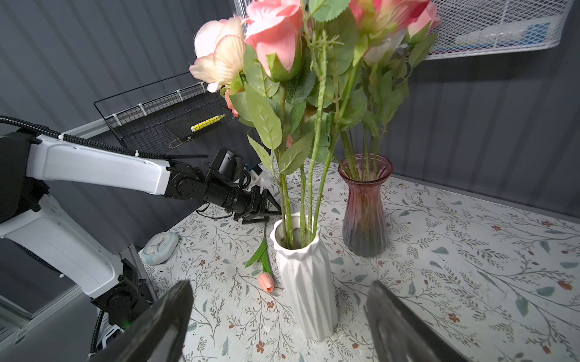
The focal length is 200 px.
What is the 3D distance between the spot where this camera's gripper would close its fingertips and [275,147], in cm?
15.6

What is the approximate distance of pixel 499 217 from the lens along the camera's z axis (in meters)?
0.48

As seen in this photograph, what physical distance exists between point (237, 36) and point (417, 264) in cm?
52.2

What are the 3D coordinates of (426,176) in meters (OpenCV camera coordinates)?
(0.467, 0.002, 0.645)

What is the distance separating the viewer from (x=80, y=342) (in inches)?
19.13

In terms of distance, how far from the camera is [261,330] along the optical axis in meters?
0.41

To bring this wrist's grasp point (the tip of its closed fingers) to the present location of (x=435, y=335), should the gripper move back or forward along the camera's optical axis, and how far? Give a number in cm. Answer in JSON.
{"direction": "back", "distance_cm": 2.9}

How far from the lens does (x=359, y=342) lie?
36.1 cm

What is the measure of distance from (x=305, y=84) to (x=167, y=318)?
0.20 meters

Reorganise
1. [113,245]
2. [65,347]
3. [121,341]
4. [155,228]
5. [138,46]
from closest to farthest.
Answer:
[121,341] < [65,347] < [138,46] < [113,245] < [155,228]

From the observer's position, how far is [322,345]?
0.37 m

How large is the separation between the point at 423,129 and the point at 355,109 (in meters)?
0.48

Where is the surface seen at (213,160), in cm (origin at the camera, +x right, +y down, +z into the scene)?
(-14.5, -3.3, 44.6)

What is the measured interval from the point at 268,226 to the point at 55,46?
2.286ft

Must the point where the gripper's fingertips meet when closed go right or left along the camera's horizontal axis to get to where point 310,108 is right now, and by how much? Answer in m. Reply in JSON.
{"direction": "right", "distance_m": 0.037}

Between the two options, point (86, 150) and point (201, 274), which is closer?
point (86, 150)

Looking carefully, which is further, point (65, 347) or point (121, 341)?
point (65, 347)

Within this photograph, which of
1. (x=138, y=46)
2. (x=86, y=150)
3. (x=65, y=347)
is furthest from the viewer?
(x=138, y=46)

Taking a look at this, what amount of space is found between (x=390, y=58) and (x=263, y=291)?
51.5 centimetres

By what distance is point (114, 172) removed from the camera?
13.49 inches

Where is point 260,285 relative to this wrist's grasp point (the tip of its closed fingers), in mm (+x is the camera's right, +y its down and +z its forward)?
(-43, 190, 382)

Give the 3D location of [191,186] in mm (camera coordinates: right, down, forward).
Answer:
(-179, 20, 413)

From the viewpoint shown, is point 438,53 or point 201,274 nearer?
point 438,53

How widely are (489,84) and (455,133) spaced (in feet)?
0.40

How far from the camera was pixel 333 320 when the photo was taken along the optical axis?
36.3 centimetres

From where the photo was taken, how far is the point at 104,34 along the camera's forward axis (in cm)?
55.4

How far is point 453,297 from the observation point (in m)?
0.38
